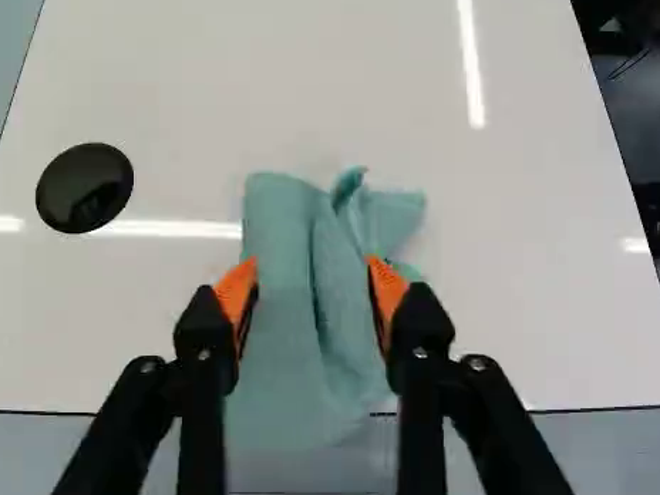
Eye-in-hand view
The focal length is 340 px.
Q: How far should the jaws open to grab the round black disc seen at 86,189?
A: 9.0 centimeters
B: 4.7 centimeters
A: A
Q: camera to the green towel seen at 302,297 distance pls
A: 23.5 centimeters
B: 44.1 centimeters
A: A
